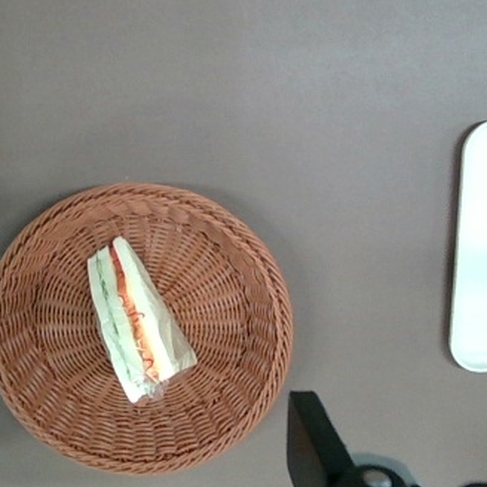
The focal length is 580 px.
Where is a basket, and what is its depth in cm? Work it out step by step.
Position in the image: (220, 401)
Endpoints: (137, 184), (137, 474)
Size in the image = 474 - 184 = 290 px
Real size ~ 29.1 cm
Depth = focal length * real size / size in the image = 580 * 29.1 / 290 = 58.2 cm
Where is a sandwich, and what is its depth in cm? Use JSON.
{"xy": [137, 321], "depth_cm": 50.1}
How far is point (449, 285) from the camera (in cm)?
60.0
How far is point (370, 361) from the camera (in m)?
0.615
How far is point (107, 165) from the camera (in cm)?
57.1
